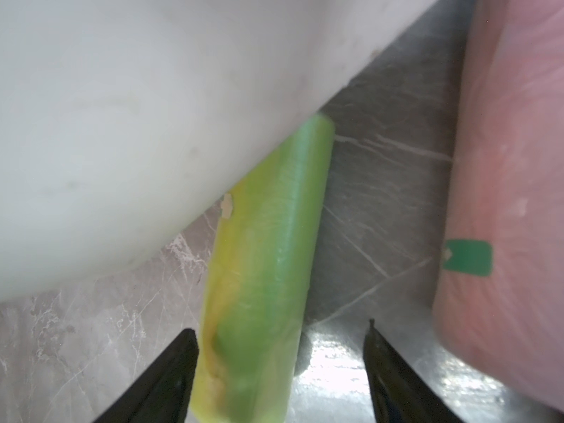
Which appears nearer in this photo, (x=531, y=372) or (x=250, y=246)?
(x=531, y=372)

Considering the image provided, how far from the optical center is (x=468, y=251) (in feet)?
0.249

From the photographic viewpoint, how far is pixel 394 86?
0.119m

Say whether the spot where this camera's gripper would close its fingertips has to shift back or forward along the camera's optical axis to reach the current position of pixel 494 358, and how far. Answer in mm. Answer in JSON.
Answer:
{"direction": "back", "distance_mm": 29}

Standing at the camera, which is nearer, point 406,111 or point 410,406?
point 410,406

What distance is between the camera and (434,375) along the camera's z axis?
0.109m

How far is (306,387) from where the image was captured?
0.430ft

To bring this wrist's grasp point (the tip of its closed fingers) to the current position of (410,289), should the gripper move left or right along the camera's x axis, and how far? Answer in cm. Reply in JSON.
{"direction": "right", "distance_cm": 6.1}

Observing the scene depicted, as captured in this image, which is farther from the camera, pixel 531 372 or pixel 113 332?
pixel 113 332

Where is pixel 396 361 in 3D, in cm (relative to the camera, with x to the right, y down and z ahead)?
(3.6, 4.4, 7.6)

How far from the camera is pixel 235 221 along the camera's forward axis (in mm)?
100

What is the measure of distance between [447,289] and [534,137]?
0.049m

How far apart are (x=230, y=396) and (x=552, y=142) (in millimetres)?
133

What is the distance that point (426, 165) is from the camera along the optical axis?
0.112 metres

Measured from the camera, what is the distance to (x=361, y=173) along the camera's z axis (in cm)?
12.4

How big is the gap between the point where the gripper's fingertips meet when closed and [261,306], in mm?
15

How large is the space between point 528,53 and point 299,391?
162mm

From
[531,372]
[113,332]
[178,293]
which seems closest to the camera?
[531,372]

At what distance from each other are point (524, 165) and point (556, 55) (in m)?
0.029

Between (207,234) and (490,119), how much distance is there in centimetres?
14.8

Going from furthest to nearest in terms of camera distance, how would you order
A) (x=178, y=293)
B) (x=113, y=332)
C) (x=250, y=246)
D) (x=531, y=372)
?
(x=113, y=332) > (x=178, y=293) > (x=250, y=246) > (x=531, y=372)

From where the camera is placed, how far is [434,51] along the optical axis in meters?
0.113

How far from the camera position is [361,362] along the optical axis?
121mm

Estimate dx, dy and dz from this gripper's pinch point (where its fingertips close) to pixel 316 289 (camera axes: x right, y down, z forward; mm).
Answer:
(20, -9, 34)

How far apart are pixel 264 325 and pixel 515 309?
80 millimetres

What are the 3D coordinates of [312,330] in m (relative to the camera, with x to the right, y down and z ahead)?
(0.017, 0.060, 0.131)

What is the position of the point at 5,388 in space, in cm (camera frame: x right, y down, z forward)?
(-29.2, 17.4, 24.8)
